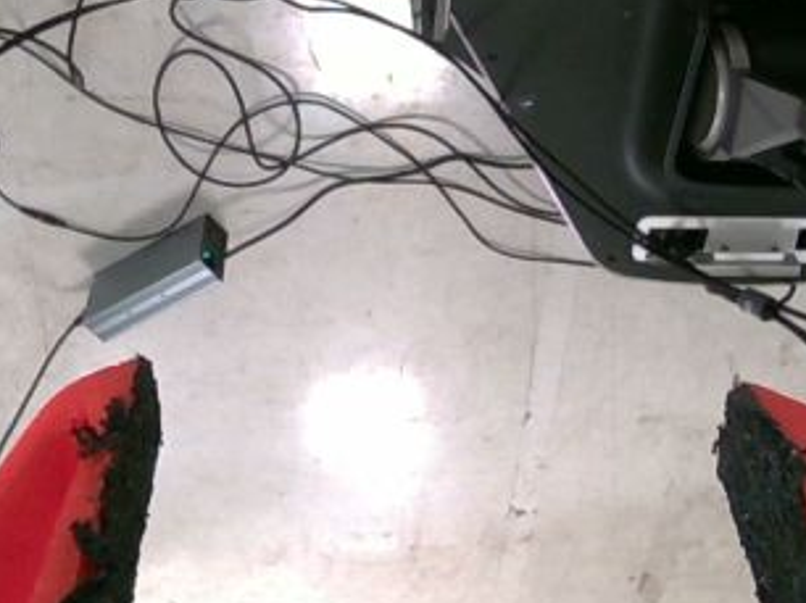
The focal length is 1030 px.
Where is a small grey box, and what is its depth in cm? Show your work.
Location: (180, 262)
Edge pixels: (85, 313), (225, 239)
Span in pixels = √((225 - 85)² + (313 - 239)²) = 158 px
Real span ≈ 21.7 cm
Distance from the camera = focal length · real span / span in pixels = 1030 · 21.7 / 158 = 141.5 cm
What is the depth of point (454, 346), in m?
1.56
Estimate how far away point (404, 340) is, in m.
1.55
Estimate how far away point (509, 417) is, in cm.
165.8
